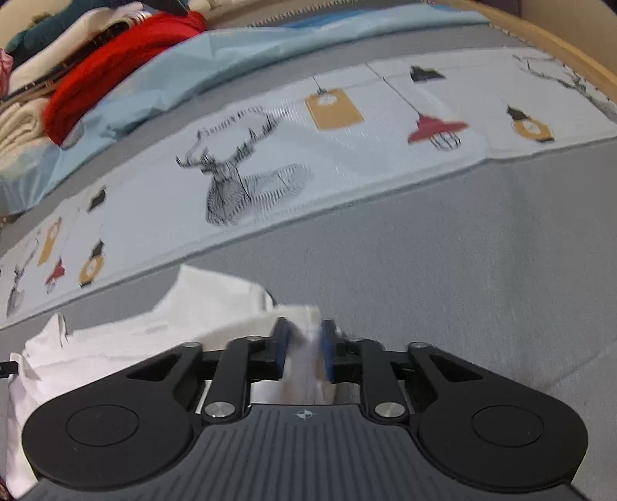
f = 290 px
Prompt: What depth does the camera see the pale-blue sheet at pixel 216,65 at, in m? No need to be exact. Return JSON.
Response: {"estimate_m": 0.51}

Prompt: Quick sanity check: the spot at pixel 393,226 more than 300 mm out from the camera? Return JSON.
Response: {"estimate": false}

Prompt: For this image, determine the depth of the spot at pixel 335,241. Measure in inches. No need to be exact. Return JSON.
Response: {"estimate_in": 9}

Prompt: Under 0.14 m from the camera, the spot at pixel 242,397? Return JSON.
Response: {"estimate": true}

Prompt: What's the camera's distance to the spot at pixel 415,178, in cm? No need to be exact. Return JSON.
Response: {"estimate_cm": 25}

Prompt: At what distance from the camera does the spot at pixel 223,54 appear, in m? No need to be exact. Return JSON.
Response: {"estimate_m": 0.51}

